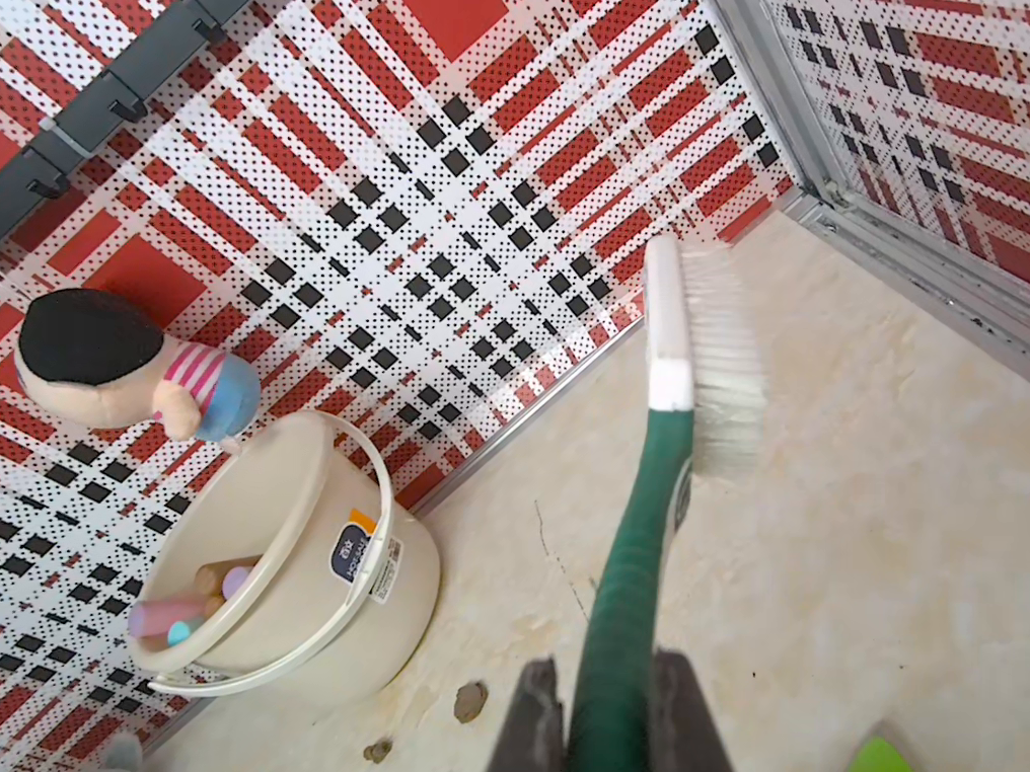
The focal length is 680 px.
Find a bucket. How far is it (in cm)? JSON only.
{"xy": [319, 629], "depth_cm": 52.7}
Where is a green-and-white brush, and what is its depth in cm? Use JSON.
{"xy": [705, 368], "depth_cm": 15.9}
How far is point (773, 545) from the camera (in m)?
0.474
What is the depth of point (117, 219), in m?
0.578
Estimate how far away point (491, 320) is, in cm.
74.6
